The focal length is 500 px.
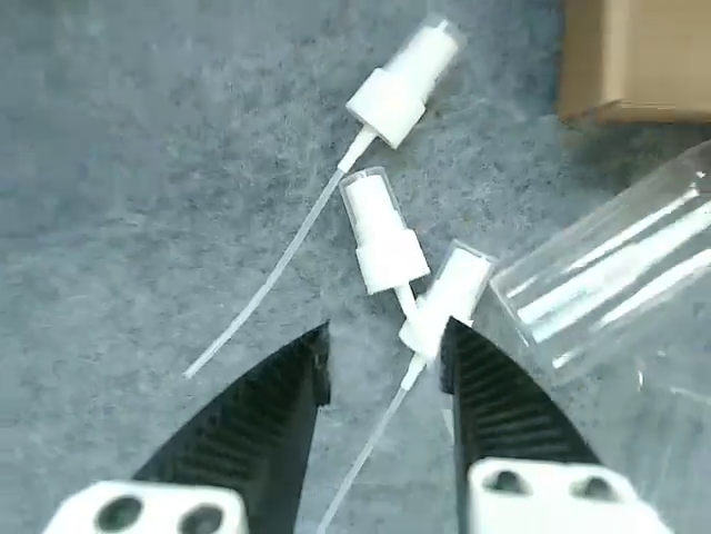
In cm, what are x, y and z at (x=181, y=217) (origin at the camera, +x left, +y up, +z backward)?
(6.7, 1.9, -19.5)

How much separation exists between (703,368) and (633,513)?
6.00 inches

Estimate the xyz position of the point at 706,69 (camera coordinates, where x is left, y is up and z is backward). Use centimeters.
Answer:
(-12.0, 6.7, -17.0)

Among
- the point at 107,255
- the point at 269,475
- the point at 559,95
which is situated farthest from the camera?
the point at 107,255

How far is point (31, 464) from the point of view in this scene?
8.78 inches

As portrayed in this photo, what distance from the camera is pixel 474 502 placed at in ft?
0.243

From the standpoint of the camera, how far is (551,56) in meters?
0.175

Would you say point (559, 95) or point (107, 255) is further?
point (107, 255)

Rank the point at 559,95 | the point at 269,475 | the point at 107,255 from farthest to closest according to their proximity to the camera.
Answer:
the point at 107,255, the point at 559,95, the point at 269,475

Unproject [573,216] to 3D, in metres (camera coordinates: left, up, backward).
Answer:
(-0.080, 0.018, -0.184)

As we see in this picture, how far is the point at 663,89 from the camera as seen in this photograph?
0.173 metres

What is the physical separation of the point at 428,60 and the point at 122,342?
6.32 inches

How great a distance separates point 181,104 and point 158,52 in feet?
0.065

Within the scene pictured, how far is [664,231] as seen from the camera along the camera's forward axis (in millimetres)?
182

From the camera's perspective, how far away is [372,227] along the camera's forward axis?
0.570ft

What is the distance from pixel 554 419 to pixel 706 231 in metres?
0.131

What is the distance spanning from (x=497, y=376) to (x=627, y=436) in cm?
12.4

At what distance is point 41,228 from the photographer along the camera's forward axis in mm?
201

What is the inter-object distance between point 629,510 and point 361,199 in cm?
12.5

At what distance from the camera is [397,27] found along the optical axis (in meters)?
0.177

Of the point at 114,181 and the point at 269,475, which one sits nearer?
the point at 269,475

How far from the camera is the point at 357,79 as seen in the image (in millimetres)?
181

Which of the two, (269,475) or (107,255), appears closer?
(269,475)
